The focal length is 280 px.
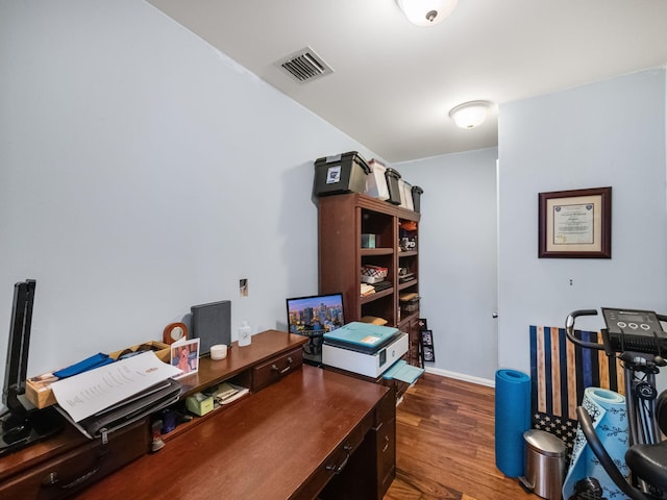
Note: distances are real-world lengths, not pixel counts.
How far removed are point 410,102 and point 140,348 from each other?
2246 millimetres

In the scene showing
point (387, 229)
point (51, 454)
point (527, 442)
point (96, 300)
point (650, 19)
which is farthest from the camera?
point (387, 229)

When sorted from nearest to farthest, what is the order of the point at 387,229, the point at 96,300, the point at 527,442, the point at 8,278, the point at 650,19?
the point at 8,278 < the point at 96,300 < the point at 650,19 < the point at 527,442 < the point at 387,229

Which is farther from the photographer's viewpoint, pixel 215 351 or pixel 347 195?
pixel 347 195

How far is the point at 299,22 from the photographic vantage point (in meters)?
1.32

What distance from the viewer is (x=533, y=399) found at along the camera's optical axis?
1942 millimetres

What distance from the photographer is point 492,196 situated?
295cm

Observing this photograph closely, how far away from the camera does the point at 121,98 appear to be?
114 cm

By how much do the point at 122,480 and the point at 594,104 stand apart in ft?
10.0

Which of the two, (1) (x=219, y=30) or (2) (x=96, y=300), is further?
(1) (x=219, y=30)

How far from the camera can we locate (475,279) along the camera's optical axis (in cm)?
304

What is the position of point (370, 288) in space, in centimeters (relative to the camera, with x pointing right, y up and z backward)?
(31, -32, -234)

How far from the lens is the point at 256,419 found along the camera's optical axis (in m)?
1.12

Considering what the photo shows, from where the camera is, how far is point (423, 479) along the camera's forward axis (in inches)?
68.4

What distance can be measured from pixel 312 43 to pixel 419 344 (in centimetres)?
313

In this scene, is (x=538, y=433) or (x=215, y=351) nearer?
(x=215, y=351)

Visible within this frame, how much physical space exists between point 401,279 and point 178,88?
2.47 metres

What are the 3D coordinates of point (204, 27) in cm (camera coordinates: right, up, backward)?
(-64, 110, -136)

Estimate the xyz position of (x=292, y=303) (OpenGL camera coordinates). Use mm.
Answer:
(-277, -361, -1855)

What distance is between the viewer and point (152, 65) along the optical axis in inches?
49.0

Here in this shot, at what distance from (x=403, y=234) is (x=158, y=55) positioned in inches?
109

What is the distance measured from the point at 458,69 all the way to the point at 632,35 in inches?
32.0

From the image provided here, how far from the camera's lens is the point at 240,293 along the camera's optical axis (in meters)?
1.64
